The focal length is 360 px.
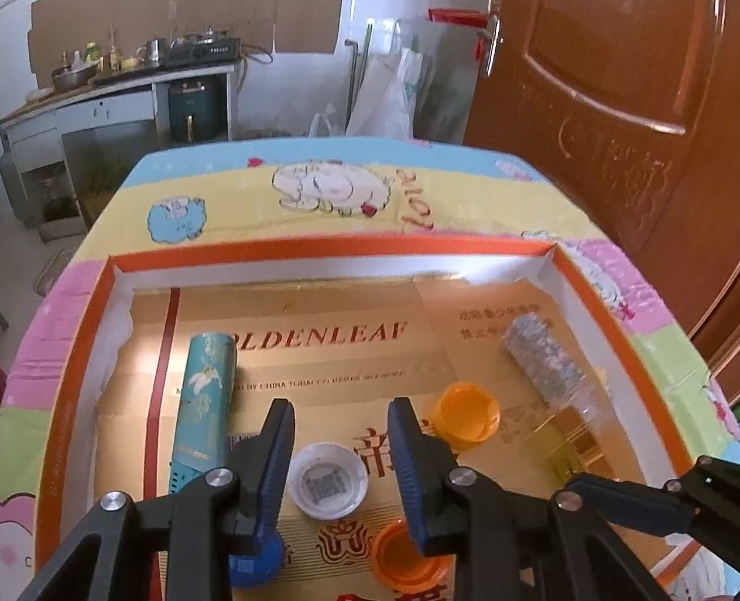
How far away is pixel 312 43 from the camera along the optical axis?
5.064 ft

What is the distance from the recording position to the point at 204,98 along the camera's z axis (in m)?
1.27

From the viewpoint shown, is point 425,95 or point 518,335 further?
point 425,95

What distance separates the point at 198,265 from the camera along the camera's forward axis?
0.609 feet

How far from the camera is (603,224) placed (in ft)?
1.92

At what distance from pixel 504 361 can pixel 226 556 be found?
171 mm

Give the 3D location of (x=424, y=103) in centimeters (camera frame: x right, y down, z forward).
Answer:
(26.6, -91.0, 147.4)

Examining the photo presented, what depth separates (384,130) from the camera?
1.31 metres

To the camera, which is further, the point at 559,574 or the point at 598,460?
the point at 598,460

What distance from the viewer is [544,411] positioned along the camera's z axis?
169mm

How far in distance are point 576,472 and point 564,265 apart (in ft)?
0.49

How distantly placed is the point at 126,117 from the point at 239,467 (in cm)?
165.6

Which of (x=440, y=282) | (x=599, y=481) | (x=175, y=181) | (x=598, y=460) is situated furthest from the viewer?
(x=175, y=181)

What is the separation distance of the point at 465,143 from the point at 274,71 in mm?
1206

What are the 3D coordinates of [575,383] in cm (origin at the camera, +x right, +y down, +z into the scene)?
(10.8, 4.2, 16.2)

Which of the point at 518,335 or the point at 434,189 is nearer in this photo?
the point at 518,335

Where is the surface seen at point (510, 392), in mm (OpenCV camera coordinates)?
(75, 48, 175)

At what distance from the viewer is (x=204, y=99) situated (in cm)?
126.8

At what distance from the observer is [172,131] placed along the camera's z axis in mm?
1322

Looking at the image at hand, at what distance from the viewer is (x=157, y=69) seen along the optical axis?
1.05m

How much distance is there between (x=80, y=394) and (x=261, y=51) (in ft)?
6.41

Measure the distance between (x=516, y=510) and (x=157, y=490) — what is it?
0.13 metres

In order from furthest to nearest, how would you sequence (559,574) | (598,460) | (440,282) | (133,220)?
(133,220) > (440,282) > (598,460) > (559,574)
